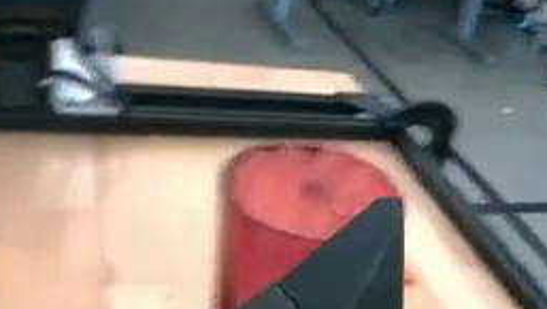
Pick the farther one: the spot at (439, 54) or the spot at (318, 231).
The spot at (439, 54).

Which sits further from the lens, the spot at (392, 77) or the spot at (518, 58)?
The spot at (518, 58).

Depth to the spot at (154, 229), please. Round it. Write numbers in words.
Fifty-six centimetres.

